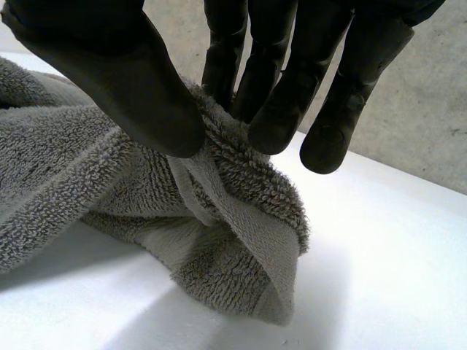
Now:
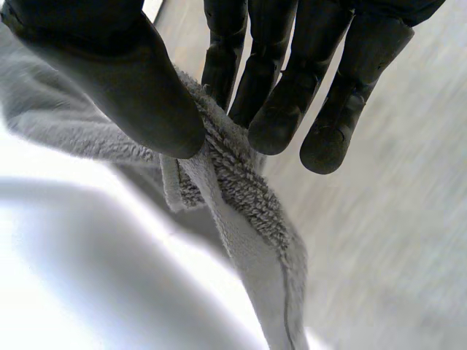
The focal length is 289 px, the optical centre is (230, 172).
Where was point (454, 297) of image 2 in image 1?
out of view
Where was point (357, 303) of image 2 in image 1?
[392, 109]
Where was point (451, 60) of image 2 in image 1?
out of view
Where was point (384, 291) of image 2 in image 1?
[417, 89]
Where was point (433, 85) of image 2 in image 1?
out of view
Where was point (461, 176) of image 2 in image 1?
out of view
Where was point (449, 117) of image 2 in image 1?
out of view
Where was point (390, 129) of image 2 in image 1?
out of view
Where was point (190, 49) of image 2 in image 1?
out of view
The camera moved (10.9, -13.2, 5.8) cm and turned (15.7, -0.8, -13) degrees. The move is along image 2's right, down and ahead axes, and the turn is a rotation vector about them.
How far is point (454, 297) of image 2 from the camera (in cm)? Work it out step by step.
In image 1: out of view, so can't triangulate
Estimated depth ≈ 45.3 cm
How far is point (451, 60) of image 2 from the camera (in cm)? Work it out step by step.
In image 1: out of view, so can't triangulate
Estimated depth ≈ 48.9 cm
